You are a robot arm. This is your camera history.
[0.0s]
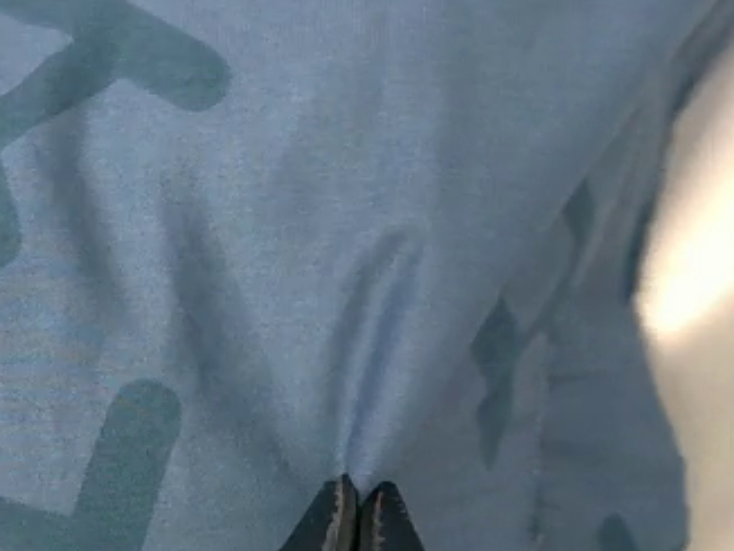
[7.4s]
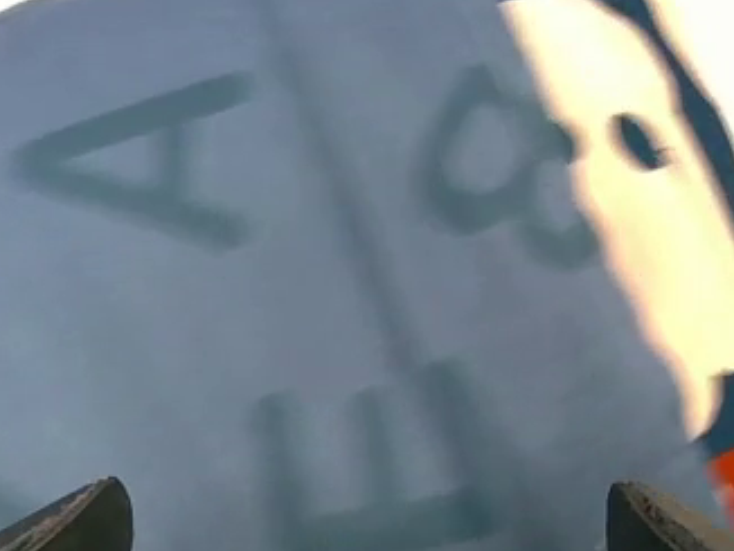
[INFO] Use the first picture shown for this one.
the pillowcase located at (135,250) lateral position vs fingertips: Left 5.9 cm.
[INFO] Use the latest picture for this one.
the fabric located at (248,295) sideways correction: Left 3.4 cm.
